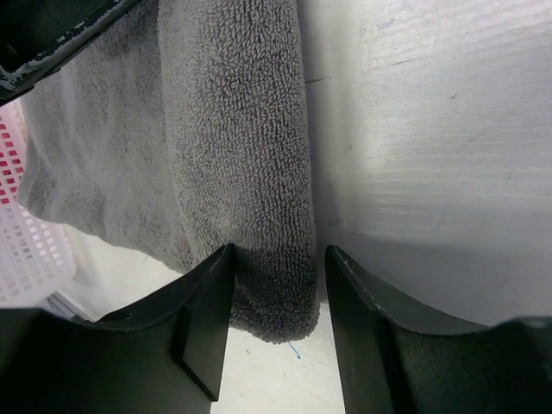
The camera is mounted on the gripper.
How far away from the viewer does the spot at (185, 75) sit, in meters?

0.132 meters

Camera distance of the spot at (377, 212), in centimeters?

13.2 centimeters

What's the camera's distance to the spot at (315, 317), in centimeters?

15.1 centimeters

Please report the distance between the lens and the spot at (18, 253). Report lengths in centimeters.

42.6 centimeters

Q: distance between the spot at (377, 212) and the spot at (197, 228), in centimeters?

7.9 centimeters

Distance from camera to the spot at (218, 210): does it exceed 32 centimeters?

no

